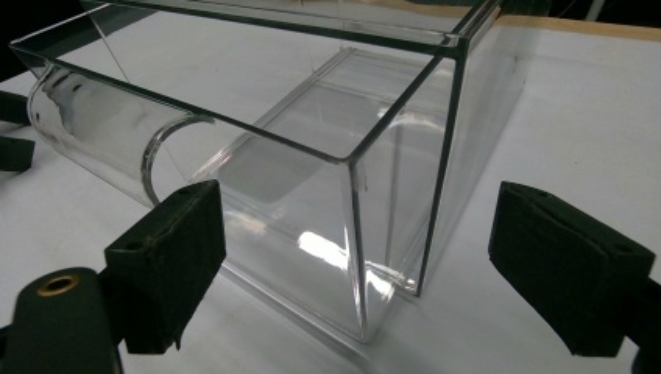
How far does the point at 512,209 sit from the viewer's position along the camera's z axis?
8.6 centimetres

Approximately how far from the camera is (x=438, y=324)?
0.453 ft

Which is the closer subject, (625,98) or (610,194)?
(610,194)

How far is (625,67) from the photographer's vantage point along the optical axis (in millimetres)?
245

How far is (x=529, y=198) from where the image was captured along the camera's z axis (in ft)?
0.27

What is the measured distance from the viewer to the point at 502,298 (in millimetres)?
143

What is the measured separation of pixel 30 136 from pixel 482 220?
34.8 cm

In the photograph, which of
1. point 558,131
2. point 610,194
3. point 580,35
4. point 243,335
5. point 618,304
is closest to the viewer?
point 618,304

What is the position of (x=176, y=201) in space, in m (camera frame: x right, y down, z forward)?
(-0.036, 0.004, 0.080)

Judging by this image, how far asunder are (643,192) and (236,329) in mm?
210

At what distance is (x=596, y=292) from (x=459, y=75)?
0.163ft

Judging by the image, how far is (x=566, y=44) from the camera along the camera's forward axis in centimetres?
27.7

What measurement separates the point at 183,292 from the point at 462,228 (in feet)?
0.45

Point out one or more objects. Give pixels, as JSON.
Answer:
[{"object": "box", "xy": [343, 148]}]

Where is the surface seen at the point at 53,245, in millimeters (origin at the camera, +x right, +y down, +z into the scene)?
(-158, 34, 192)

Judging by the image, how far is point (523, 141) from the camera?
20.5 cm

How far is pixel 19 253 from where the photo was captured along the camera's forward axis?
191mm
